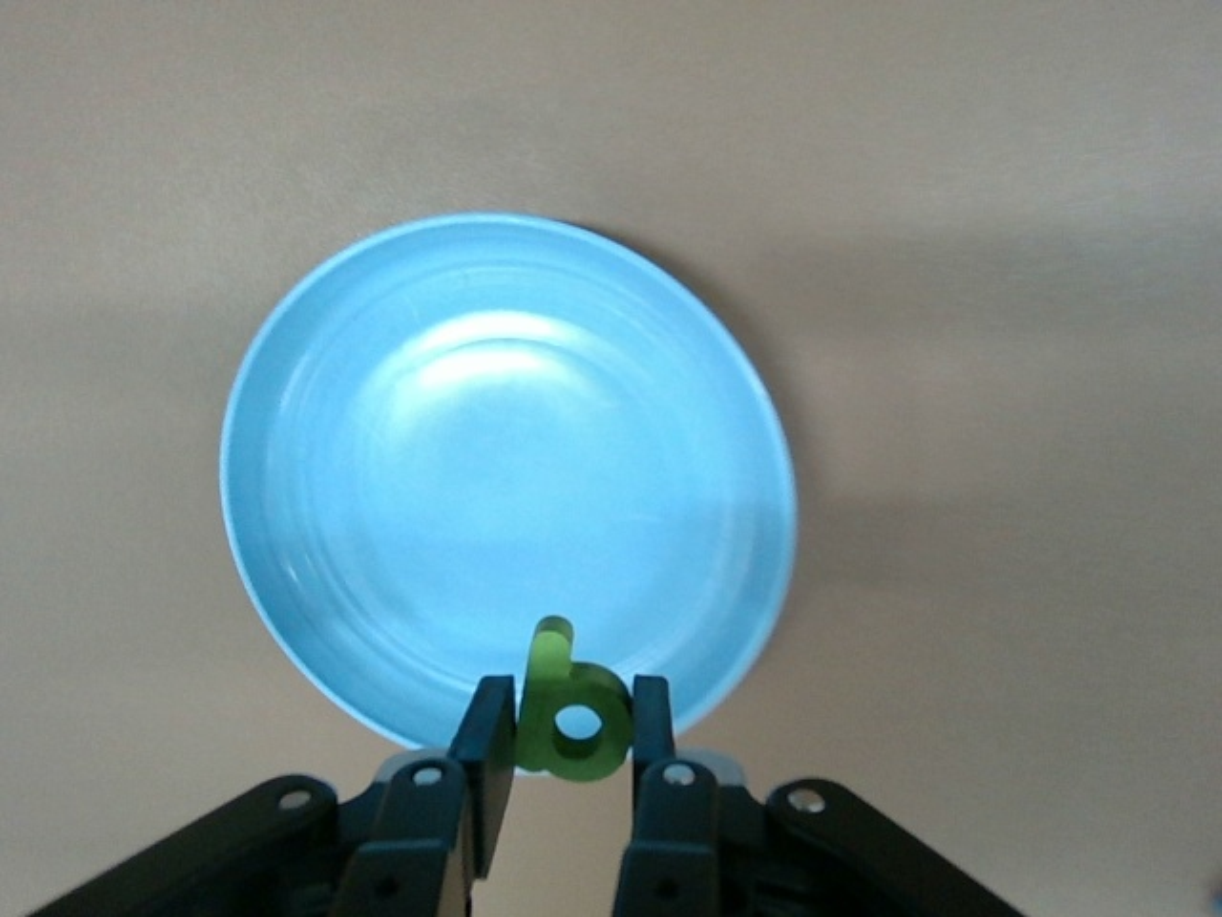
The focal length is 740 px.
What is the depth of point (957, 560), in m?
0.27
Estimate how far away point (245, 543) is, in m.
0.27
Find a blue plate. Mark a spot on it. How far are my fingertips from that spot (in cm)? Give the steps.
Where the fingertips would meet: pixel (570, 746), depth ≈ 16.4 cm
Blue plate: pixel (493, 428), depth ≈ 26.6 cm
Forward = object depth − fingertip depth = 26.6 − 16.4 = 10.2 cm
Right of the fingertips ≈ -3.4 cm
Down from the fingertips ≈ -7.6 cm
Straight-line distance = √(forward² + right² + down²) = √(10.2² + (-3.4)² + (-7.6)²) = 13.2 cm
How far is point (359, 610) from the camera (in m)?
0.29
